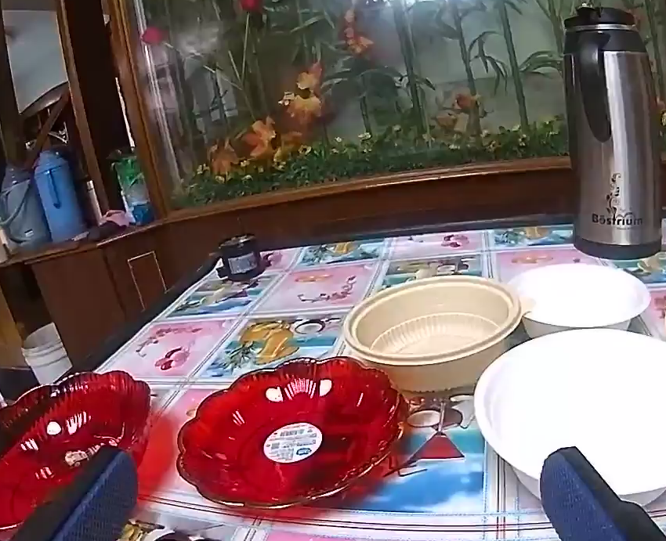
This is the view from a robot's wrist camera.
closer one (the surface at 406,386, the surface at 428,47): The surface at 406,386
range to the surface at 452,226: 75cm
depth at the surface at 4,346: 197cm
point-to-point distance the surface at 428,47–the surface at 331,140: 42cm
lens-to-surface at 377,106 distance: 141cm
